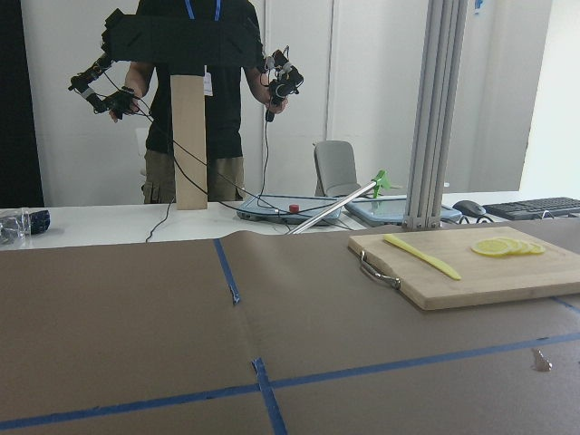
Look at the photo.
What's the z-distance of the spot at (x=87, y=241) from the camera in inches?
Approx. 39.8 in.
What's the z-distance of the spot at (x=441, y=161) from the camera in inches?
Approx. 30.6 in.
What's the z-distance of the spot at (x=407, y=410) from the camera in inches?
Approx. 13.3 in.
